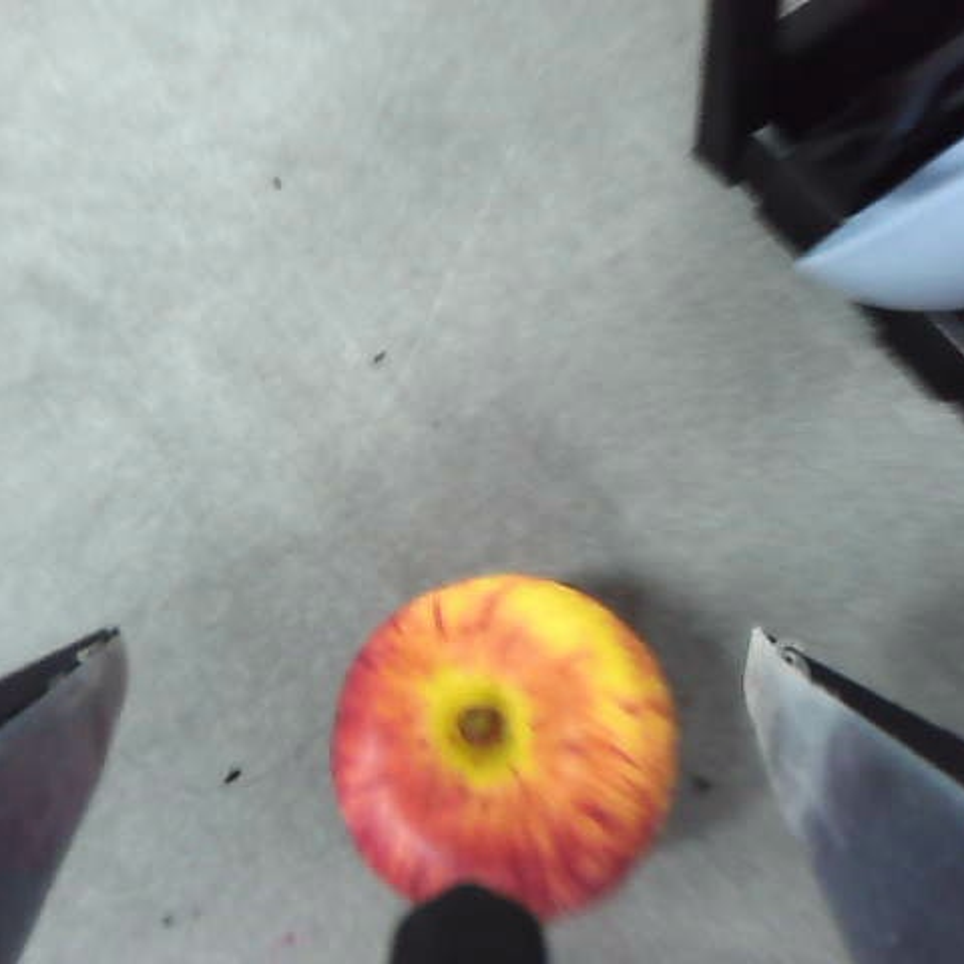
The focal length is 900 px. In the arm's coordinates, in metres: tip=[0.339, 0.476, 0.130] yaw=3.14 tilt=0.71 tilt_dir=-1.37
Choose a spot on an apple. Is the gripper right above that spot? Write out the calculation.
Apple: at (507, 742)
Where the gripper would land: (493, 683)
Error right in the image ≈ 0.003 m
Error up in the image ≈ -0.010 m
Image right, in the arm's axes = (cos(yaw), sin(yaw)) = (cos(3.14), sin(3.14)) = (-1.000, 0.002)
Image up, in the arm's axes = (-sin(yaw), cos(yaw)) = (-0.002, -1.000)
Move = error right × image right + error up × image up = 0.003 × (-1.000, 0.002) + (-0.010) × (-0.002, -1.000) = (-0.003, 0.010) m
New position = tip + move = (0.339, 0.476) + (-0.003, 0.010) = (0.336, 0.486) m
Length of the move = √((-0.003)² + 0.010²) = 0.010 m
Lined up (within 0.02 m)? 0.010 < 0.02, so yes
